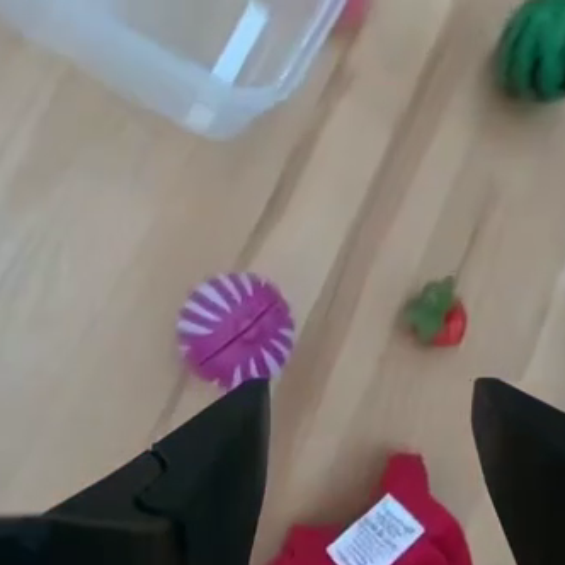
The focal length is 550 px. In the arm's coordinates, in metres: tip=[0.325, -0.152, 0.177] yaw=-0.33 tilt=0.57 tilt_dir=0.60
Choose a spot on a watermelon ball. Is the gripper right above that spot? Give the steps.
Watermelon ball: pixel (550, 41)
Where the gripper would land: (217, 382)
Gap right in the picture ≈ 0.172 m
Gap up in the picture ≈ 0.189 m
Picture right, in the arm's axes = (cos(yaw), sin(yaw)) = (cos(-0.33), sin(-0.33)) = (0.946, -0.324)
Picture up, in the arm's axes = (-sin(yaw), cos(yaw)) = (0.324, 0.946)
Move = gap right × picture right + gap up × picture up = 0.172 × (0.946, -0.324) + 0.189 × (0.324, 0.946) = (0.224, 0.123) m
Target = tip + move = (0.325, -0.152) + (0.224, 0.123) = (0.549, -0.029) m
Distance to move = √(0.224² + 0.123²) = 0.256 m
Lined up (within 0.02 m)? 0.256 ≥ 0.02, so no
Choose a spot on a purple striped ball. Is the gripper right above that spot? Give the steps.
Purple striped ball: pixel (235, 327)
Where the gripper would land: (217, 382)
Gap right in the picture ≈ 0.003 m
Gap up in the picture ≈ 0.026 m
Picture right, in the arm's axes = (cos(yaw), sin(yaw)) = (cos(-0.33), sin(-0.33)) = (0.946, -0.324)
Picture up, in the arm's axes = (-sin(yaw), cos(yaw)) = (0.324, 0.946)
Move = gap right × picture right + gap up × picture up = 0.003 × (0.946, -0.324) + 0.026 × (0.324, 0.946) = (0.011, 0.024) m
Target = tip + move = (0.325, -0.152) + (0.011, 0.024) = (0.336, -0.128) m
Distance to move = √(0.011² + 0.024²) = 0.026 m
Lined up (within 0.02 m)? 0.026 ≥ 0.02, so no
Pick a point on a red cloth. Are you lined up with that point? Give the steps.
Red cloth: pixel (371, 545)
Where the gripper would land: (217, 382)
Gap right in the picture ≈ 0.067 m
Gap up in the picture ≈ -0.075 m
Picture right, in the arm's axes = (cos(yaw), sin(yaw)) = (cos(-0.33), sin(-0.33)) = (0.946, -0.324)
Picture up, in the arm's axes = (-sin(yaw), cos(yaw)) = (0.324, 0.946)
Move = gap right × picture right + gap up × picture up = 0.067 × (0.946, -0.324) + (-0.075) × (0.324, 0.946) = (0.039, -0.093) m
Target = tip + move = (0.325, -0.152) + (0.039, -0.093) = (0.364, -0.245) m
Distance to move = √(0.039² + (-0.093)²) = 0.101 m
Lined up (within 0.02 m)? 0.101 ≥ 0.02, so no
